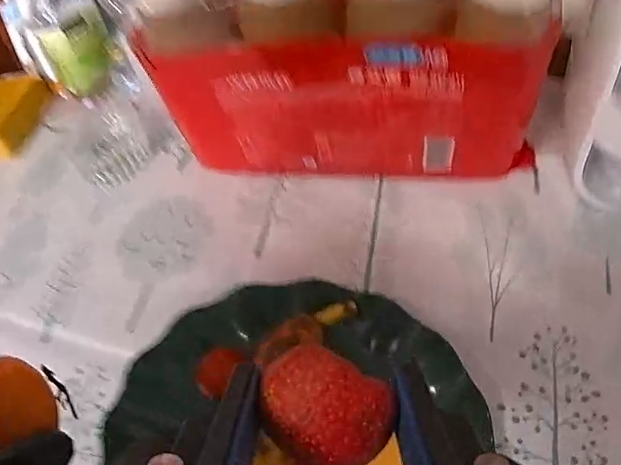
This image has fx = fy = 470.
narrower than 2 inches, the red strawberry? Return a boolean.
True
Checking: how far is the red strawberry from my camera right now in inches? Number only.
4.2
